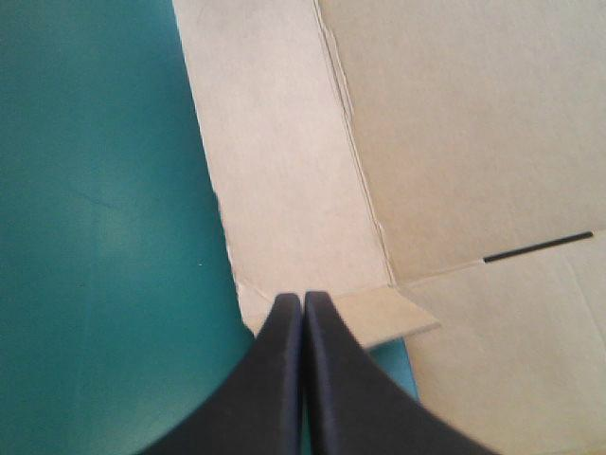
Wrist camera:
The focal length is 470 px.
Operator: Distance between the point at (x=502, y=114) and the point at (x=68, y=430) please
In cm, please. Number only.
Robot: 36.4
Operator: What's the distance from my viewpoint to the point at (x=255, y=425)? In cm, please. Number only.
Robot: 6.5
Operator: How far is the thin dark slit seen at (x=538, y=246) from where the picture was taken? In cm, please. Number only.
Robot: 30.3
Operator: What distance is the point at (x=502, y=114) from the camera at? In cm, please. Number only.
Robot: 33.9
